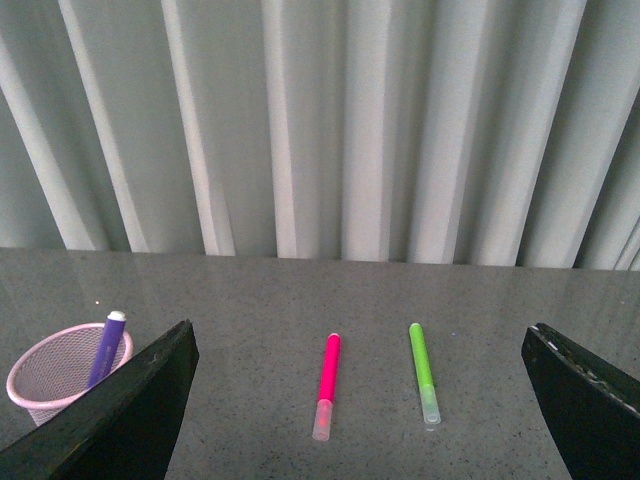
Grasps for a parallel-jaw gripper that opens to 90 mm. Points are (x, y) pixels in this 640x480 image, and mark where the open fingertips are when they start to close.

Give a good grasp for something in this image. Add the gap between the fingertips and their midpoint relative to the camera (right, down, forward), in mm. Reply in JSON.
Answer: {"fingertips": [[404, 369], [438, 371]], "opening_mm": 37, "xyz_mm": [112, 139, 440]}

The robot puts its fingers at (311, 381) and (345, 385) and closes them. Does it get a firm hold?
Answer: Yes

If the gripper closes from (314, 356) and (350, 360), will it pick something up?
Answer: Yes

